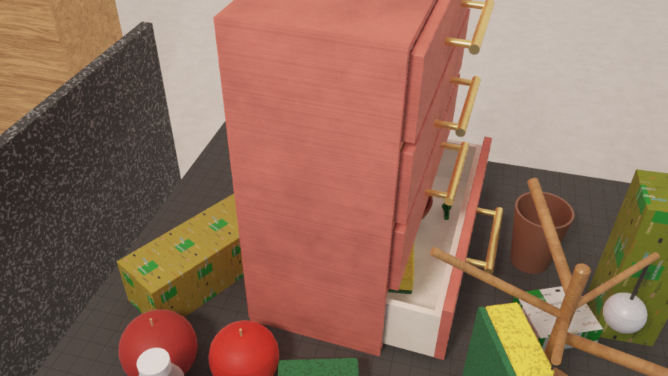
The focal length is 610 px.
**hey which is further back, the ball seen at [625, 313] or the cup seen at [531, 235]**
the cup

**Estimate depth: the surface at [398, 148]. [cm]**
~53.4 cm

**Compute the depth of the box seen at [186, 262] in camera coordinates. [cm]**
~73.7 cm

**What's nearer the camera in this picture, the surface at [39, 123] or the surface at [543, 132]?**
the surface at [39, 123]

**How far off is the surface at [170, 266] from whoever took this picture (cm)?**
~73.2 cm

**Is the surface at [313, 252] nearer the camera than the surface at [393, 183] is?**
no

